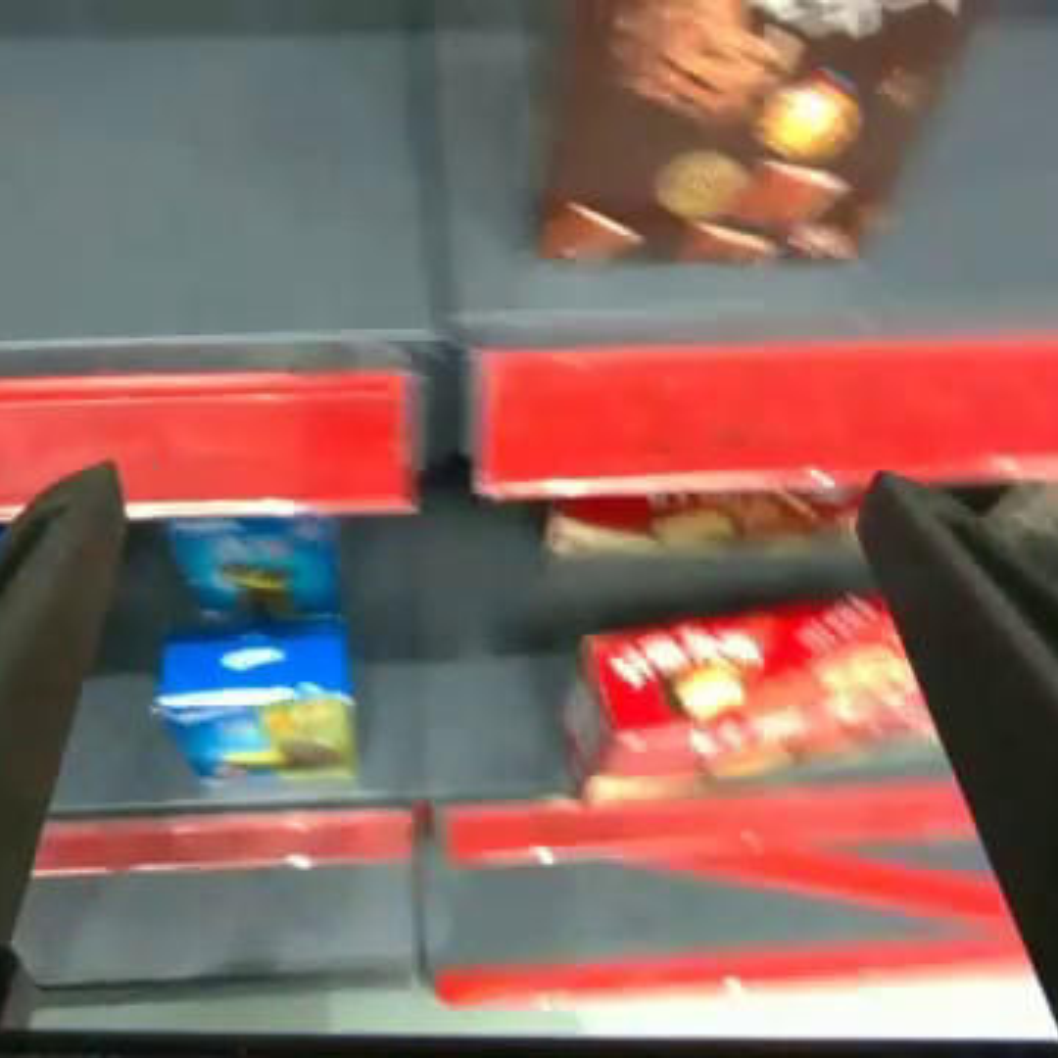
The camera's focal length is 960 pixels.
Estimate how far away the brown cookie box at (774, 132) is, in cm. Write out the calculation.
Actual size: about 8.9 cm
Endpoints: (553, 132), (918, 132)
Size in pixels = 918 - 553 = 365 px
Depth = focal length * actual size / size in pixels = 960 * 8.9 / 365 = 23.4 cm
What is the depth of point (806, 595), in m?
0.680
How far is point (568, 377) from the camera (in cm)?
25.4
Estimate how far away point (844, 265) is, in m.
0.266
